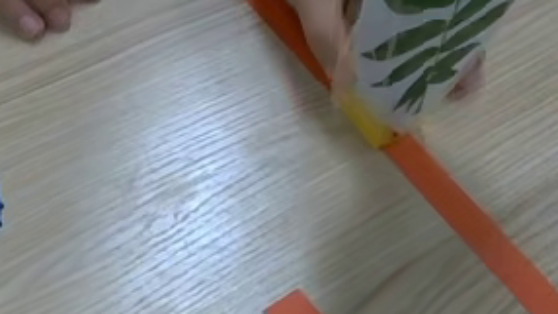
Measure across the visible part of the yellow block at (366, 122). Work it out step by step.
True size ~ 3.3 cm
Edge pixels: (341, 97), (388, 143)
Apparent size = sqrt((388 - 341)**2 + (143 - 97)**2) = 66 px
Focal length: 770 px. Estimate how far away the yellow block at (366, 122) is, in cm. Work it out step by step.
Distance = focal length * true size / apparent size = 770 * 3.3 / 66 = 38.5 cm
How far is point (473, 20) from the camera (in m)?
0.30
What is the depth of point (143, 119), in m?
0.38
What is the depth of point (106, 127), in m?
0.38
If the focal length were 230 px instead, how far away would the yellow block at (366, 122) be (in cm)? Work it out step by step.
Distance = focal length * true size / apparent size = 230 * 3.3 / 66 = 11.5 cm
